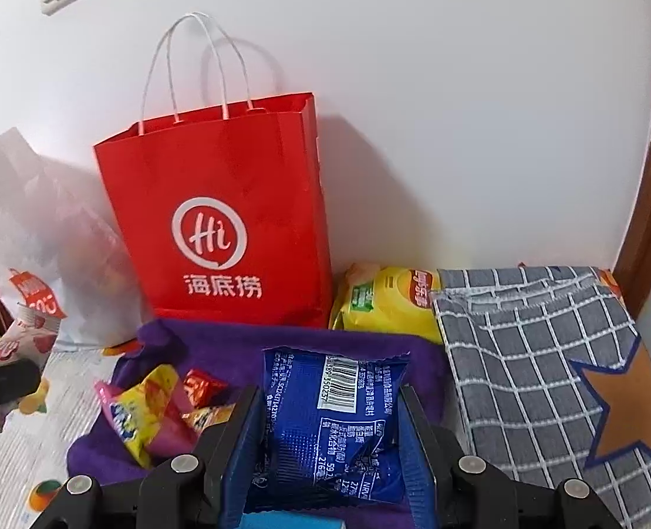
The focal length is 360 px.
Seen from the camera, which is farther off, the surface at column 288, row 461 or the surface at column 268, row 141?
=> surface at column 268, row 141
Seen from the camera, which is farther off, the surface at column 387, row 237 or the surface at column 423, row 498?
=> surface at column 387, row 237
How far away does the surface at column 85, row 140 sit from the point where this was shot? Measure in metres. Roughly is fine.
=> 0.41
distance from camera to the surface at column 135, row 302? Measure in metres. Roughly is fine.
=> 0.44
